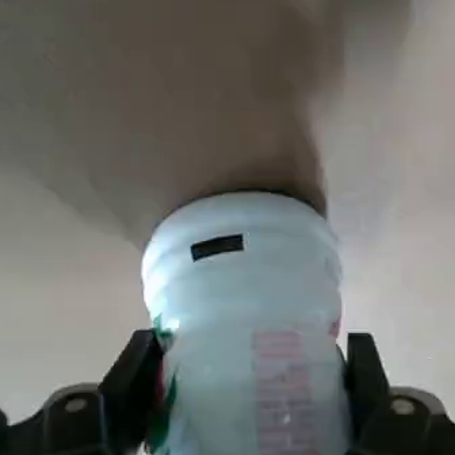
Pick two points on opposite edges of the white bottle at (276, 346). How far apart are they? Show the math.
True span ≈ 4.3 cm
Endpoints: (168, 346), (336, 346)
Span in the image = 336 - 168 = 168 px
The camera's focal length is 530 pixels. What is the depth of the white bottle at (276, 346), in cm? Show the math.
Distance = focal length × true span / span in the image = 530 × 4.3 / 168 = 13.6 cm
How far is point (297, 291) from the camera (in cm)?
13.9
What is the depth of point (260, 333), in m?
0.13
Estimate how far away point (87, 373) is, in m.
0.26
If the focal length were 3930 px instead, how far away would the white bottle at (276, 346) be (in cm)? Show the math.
Distance = focal length × true span / span in the image = 3930 × 4.3 / 168 = 100.6 cm
